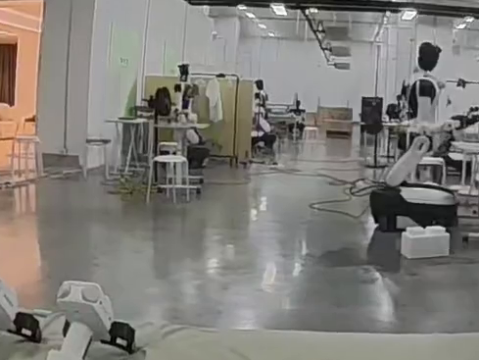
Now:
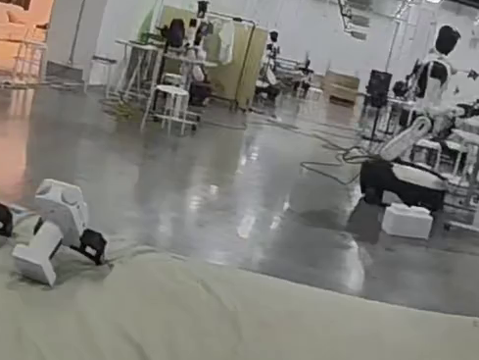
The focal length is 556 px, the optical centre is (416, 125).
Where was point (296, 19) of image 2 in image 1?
[278, 62]
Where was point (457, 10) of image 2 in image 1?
[434, 22]
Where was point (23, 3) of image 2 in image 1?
[8, 100]
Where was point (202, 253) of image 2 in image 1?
[231, 317]
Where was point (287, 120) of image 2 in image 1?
[288, 164]
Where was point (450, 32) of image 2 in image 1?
[430, 48]
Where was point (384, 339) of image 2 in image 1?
out of view
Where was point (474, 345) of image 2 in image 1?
out of view
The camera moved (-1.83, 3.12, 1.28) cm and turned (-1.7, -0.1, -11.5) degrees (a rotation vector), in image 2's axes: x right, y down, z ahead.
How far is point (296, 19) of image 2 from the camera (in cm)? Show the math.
In image 1: (278, 62)
Lens distortion: small
With the camera's turn undone = (278, 62) rotated by (1.7, 0.1, 11.5) degrees = (295, 19)
Shift in x = 295 - 296 = -1 px, too small to triangulate
Estimated depth ~ 807.4 cm
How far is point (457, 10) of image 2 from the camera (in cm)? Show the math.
In image 1: (434, 22)
Lens distortion: small
With the camera's turn undone = (434, 22) rotated by (1.7, 0.1, 11.5) degrees = (457, 11)
Shift in y = 11 - 10 = 1 px, too small to triangulate
Estimated depth ~ 804.2 cm
